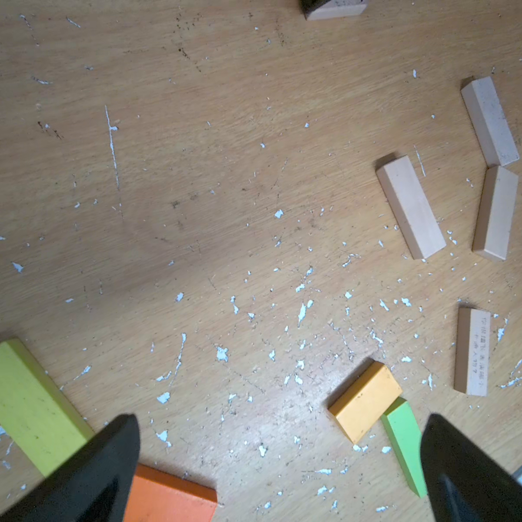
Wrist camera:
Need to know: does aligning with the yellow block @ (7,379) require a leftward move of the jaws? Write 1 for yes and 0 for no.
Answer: 1
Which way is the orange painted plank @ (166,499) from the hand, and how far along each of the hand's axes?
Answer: 0.073m left, 0.136m down, 0.048m forward
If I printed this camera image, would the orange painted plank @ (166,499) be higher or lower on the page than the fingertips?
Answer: lower
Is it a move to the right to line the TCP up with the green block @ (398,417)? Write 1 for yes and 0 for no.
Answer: 1
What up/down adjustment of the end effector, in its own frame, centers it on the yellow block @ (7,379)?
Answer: 0.053m down
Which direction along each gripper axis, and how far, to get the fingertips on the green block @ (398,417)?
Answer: 0.108m right, 0.137m down, 0.107m forward
